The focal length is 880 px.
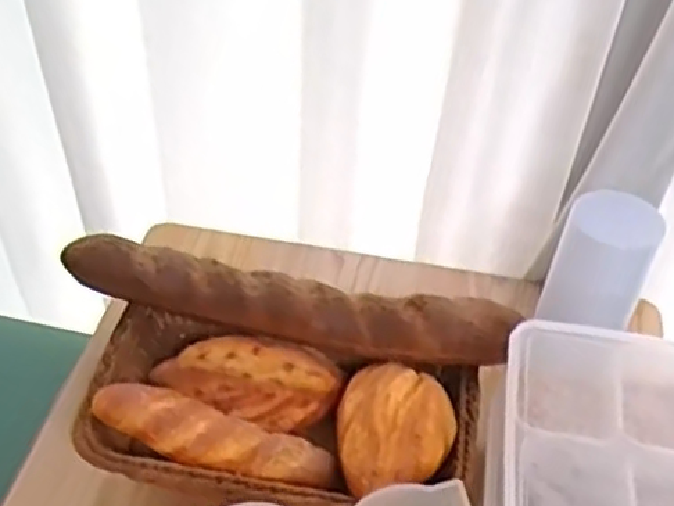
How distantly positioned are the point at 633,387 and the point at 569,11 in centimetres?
35.9

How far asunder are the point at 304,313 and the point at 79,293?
0.916 m

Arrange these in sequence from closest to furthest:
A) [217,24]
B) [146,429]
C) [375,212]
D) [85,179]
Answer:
[146,429] < [217,24] < [375,212] < [85,179]

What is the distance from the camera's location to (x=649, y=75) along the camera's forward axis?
0.813 meters

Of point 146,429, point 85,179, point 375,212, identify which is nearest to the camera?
point 146,429

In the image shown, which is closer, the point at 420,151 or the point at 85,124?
the point at 420,151

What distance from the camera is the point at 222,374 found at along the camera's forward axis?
0.838m

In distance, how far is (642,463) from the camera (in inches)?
25.59

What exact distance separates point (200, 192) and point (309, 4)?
1.176 feet

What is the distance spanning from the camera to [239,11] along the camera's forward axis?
3.342 feet

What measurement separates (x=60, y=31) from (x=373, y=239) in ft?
1.554

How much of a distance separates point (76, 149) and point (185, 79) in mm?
264

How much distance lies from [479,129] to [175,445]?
45.4 cm

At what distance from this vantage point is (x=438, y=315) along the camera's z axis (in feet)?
2.700

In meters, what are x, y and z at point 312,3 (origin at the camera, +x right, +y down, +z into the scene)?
(-0.026, -0.253, 0.911)

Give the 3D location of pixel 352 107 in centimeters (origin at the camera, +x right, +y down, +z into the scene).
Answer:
(1.7, -16.5, 101.5)

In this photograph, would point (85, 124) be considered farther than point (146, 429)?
Yes

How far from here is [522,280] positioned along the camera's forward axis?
41.28 inches

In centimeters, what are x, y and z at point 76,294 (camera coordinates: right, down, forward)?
(-48.7, 7.8, 162.3)

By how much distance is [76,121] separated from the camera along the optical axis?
121.4 centimetres

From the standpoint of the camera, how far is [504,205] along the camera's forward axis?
1.039m

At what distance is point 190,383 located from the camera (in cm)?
83.7

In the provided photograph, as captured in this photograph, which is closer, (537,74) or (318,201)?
(537,74)
